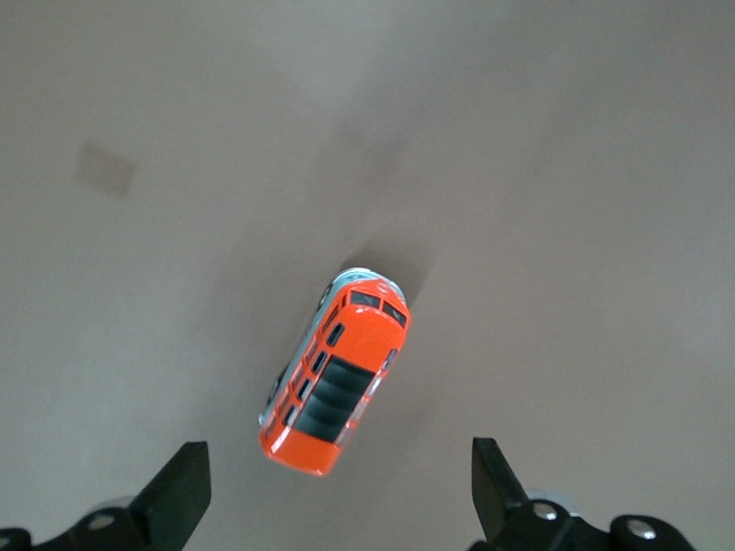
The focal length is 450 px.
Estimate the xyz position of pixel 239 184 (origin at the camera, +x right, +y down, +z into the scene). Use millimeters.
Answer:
(-77, -57, 261)

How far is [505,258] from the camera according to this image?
29.6 centimetres

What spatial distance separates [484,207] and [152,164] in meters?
0.201

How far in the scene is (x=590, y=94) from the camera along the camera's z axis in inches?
10.84

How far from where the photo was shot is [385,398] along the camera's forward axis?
311 millimetres

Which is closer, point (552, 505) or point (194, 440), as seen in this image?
point (552, 505)

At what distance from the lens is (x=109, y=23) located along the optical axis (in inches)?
9.11

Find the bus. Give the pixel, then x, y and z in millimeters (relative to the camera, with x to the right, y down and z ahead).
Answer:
[337,373], at (-18, 50, 241)

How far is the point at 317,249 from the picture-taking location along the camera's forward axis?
0.278 meters

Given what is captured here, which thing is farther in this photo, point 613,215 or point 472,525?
point 472,525

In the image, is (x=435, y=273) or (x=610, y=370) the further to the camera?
(x=610, y=370)

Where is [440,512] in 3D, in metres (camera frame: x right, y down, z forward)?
(0.054, 0.180, 0.344)

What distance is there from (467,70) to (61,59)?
0.222 metres

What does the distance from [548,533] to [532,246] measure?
22.6 centimetres

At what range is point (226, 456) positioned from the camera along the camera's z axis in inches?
12.06

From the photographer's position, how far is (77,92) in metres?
0.237

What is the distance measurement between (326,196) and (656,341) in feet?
0.870

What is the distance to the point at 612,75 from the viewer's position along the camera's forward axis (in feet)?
0.899
